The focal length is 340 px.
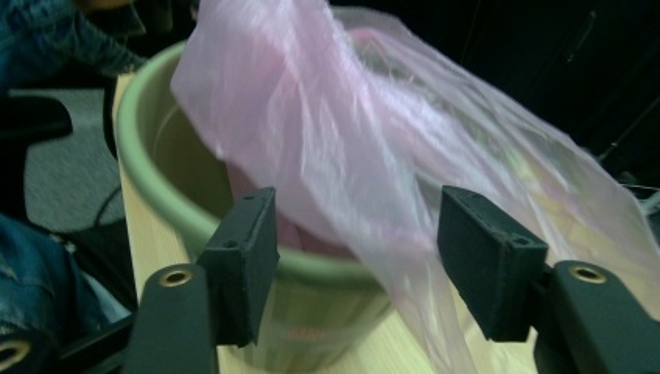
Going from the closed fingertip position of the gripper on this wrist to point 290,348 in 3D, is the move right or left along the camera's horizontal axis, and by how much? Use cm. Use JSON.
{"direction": "left", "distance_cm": 3.3}

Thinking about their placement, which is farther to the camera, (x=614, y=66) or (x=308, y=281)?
(x=614, y=66)

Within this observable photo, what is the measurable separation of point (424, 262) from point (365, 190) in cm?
3.3

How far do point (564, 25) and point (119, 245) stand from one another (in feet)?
5.588

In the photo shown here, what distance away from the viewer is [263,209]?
91 millimetres

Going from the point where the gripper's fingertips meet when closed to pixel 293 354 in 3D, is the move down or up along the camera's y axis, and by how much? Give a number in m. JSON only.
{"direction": "down", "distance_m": 0.099}

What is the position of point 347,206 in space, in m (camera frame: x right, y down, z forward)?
(0.007, 0.007, 0.121)

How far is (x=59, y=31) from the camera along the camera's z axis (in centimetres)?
31.4

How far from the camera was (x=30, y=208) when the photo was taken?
3.452ft

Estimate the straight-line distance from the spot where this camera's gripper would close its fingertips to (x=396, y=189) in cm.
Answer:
2.1

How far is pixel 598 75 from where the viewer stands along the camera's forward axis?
5.654ft

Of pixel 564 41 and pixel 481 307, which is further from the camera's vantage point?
pixel 564 41

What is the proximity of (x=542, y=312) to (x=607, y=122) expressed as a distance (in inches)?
93.88

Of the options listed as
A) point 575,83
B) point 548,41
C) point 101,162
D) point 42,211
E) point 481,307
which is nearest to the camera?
point 481,307

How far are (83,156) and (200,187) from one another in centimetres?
126.8

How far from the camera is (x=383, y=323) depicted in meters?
0.317

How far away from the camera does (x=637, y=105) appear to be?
1.734m

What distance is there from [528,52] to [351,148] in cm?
167.3

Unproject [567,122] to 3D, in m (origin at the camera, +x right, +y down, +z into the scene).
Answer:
(1.409, -0.388, 1.977)

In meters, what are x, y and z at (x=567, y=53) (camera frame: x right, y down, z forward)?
(1.027, -0.578, 1.440)

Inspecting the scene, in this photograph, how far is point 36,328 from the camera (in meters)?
0.219

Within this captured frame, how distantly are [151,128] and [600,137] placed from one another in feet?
7.885

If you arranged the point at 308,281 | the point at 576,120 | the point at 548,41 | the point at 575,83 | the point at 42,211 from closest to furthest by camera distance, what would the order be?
the point at 308,281 → the point at 42,211 → the point at 548,41 → the point at 575,83 → the point at 576,120

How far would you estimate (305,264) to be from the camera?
11.0 centimetres

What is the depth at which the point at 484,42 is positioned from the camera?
58.43 inches

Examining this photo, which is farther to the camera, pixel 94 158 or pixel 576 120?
pixel 576 120

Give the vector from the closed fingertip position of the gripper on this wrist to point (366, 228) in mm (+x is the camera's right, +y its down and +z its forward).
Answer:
(4, 5, 3)
